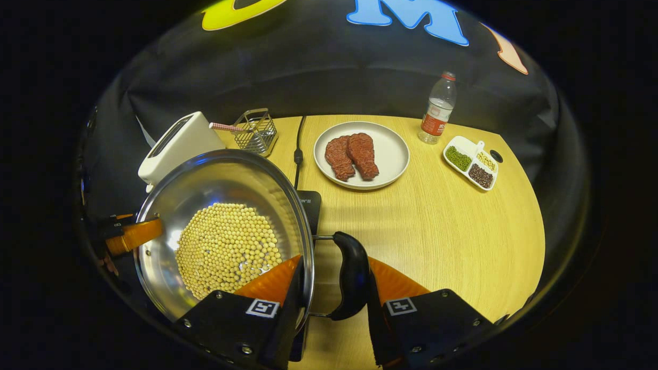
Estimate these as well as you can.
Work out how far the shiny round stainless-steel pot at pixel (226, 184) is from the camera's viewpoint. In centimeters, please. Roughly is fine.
20 centimeters

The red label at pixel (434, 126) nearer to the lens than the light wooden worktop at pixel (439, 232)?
no

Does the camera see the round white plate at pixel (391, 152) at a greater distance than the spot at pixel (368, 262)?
yes

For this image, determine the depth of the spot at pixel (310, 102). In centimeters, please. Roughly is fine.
45 centimeters

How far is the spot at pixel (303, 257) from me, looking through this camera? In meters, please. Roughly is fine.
0.12 meters

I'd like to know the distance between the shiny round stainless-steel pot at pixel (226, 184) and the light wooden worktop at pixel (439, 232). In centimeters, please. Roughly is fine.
36 centimeters

